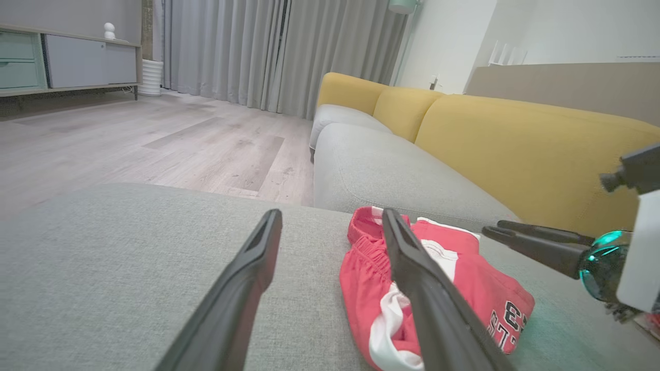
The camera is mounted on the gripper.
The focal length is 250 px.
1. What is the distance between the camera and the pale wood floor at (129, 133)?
1542 mm
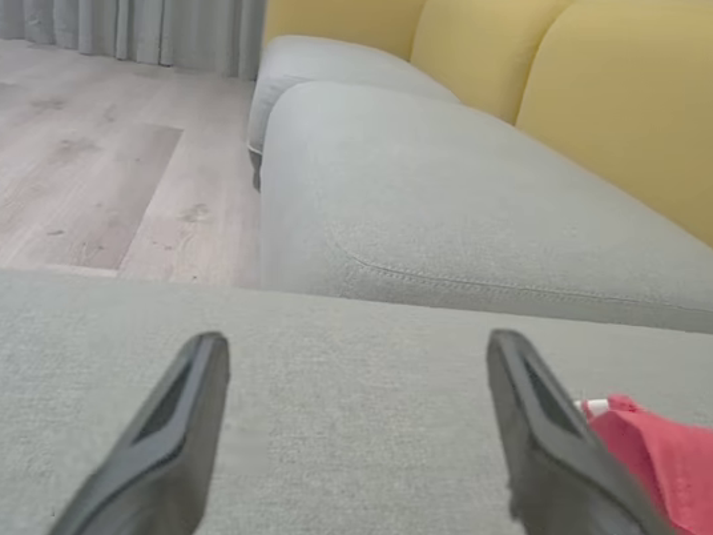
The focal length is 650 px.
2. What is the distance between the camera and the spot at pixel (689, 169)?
1007 mm
